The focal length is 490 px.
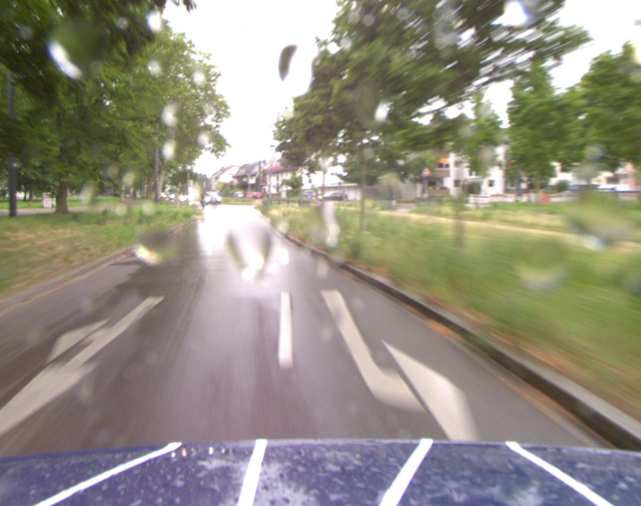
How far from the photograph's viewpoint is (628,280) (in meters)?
6.51

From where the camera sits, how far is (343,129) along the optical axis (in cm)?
1287

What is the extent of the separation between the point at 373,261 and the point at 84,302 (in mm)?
5440

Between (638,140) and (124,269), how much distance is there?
1728 cm

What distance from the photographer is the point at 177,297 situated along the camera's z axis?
7.98 m

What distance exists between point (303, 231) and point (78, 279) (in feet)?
28.0

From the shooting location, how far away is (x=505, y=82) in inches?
304

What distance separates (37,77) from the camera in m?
11.2

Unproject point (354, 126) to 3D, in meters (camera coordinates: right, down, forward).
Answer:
(0.82, -3.47, 13.16)

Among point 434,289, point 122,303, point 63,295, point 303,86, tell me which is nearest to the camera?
point 434,289

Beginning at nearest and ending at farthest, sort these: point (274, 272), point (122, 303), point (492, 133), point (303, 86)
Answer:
point (122, 303) < point (274, 272) < point (303, 86) < point (492, 133)

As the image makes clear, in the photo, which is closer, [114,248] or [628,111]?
[114,248]

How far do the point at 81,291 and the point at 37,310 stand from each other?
60.2 inches

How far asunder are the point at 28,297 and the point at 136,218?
16.9m

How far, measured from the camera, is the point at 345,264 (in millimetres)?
10113

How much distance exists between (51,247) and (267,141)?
704 inches

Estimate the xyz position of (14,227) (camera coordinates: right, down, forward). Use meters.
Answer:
(-9.76, -0.79, 14.39)

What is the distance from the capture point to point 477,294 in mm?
8132

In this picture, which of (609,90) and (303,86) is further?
(609,90)

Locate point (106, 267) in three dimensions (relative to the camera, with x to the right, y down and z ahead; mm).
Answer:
(-5126, 341, 11112)

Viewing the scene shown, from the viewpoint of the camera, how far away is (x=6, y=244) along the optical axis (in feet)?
37.5

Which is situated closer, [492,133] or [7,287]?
[7,287]

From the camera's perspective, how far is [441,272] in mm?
7534
